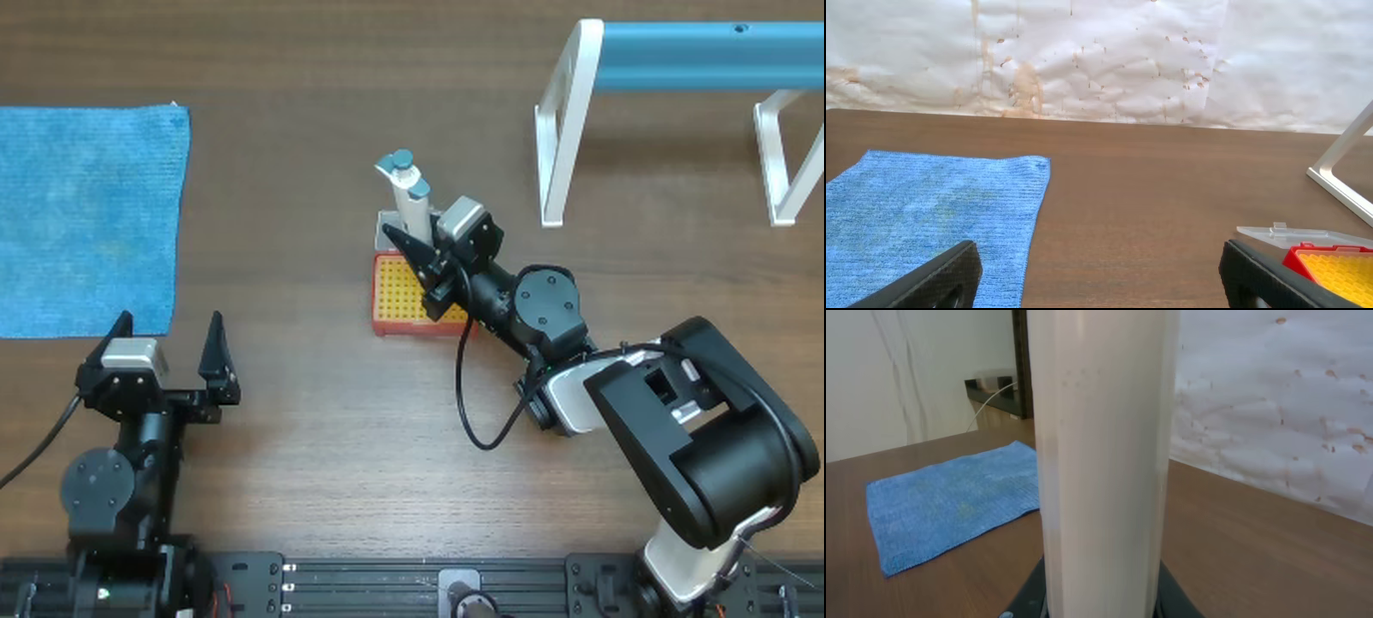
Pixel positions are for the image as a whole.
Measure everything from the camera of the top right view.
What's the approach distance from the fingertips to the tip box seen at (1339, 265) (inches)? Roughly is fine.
4 inches.
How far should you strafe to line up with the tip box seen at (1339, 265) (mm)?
I'd say 206 millimetres to the right.
